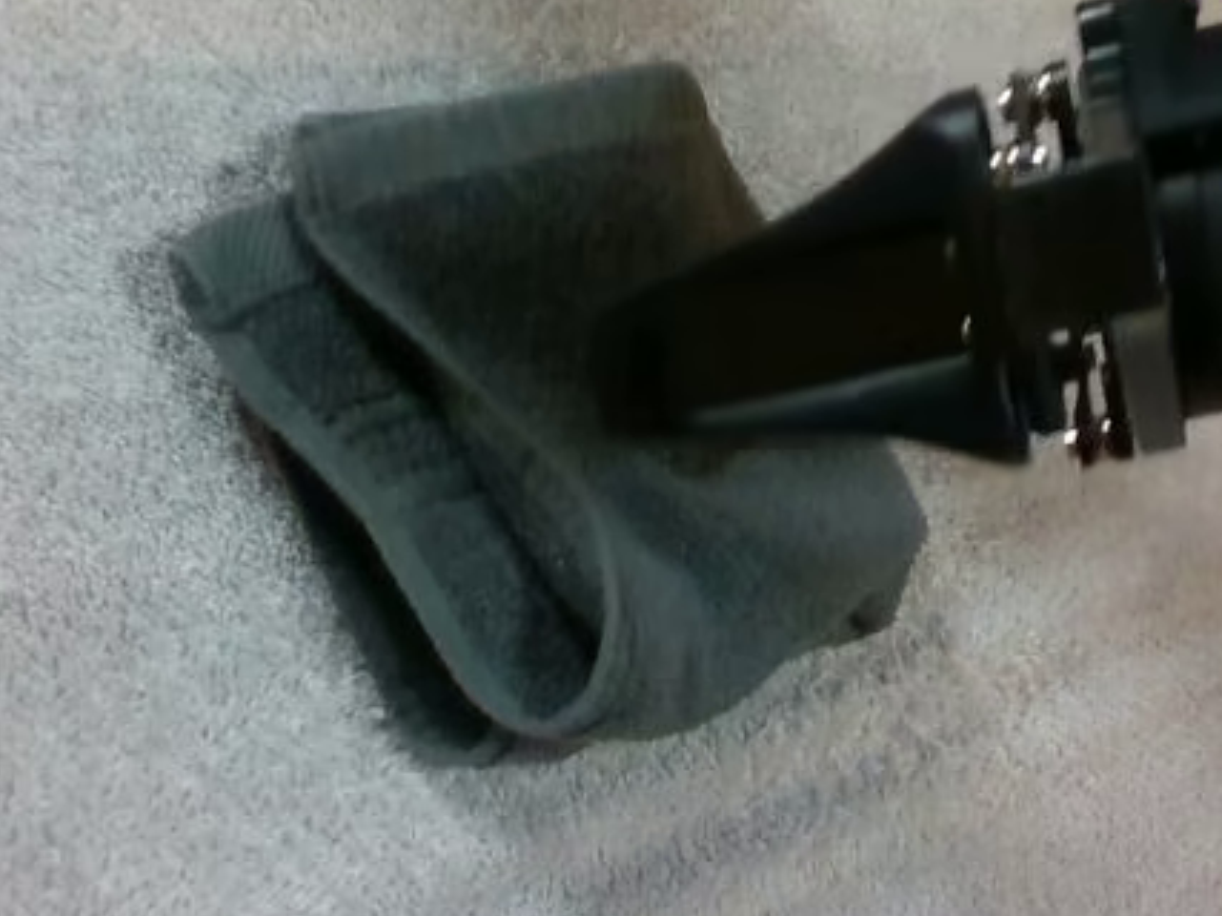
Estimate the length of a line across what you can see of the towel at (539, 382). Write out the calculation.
Real size ~ 14.0 cm
Endpoints: (395, 111), (715, 715)
Apparent size = sqrt((715 - 395)**2 + (715 - 111)**2) = 684 px
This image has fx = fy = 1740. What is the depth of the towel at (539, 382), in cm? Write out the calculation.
Depth = focal length * real size / apparent size = 1740 * 14.0 / 684 = 35.6 cm
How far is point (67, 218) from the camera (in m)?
0.352
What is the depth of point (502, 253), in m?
0.353
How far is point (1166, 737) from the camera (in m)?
0.510
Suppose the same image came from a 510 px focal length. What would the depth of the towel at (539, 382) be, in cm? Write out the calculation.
Depth = focal length * real size / apparent size = 510 * 14.0 / 684 = 10.4 cm
